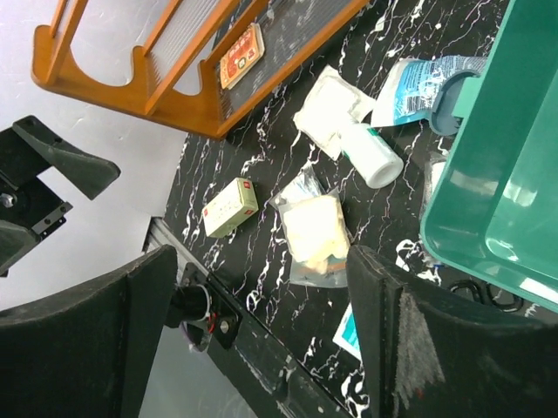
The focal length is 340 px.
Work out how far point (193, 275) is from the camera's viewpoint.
0.670 metres.
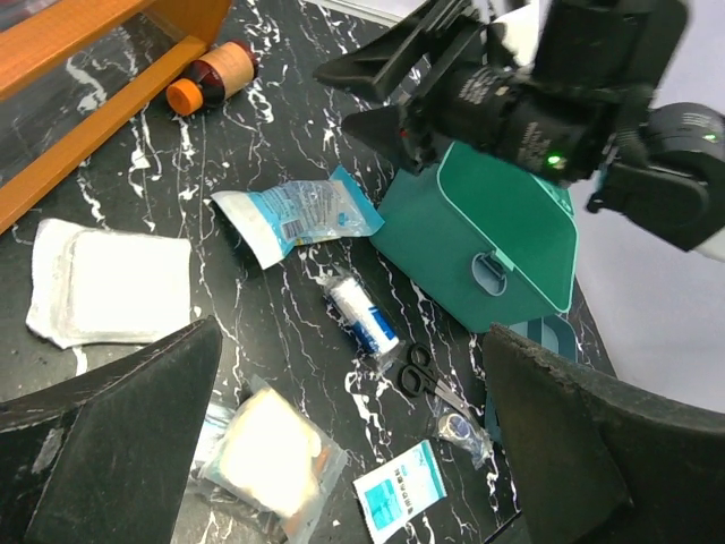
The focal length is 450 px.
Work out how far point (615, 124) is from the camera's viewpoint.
0.260 metres.
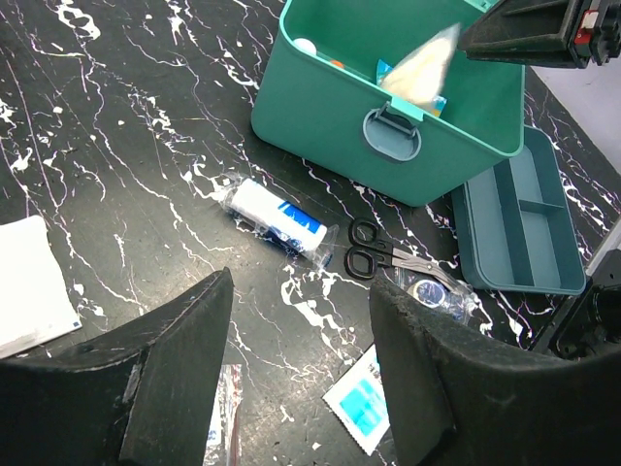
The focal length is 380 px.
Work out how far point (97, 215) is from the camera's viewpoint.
0.298 metres.
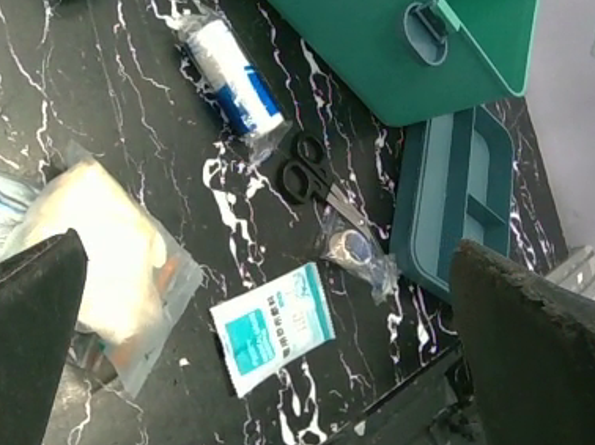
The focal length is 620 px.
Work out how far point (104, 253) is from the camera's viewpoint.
0.313 metres.
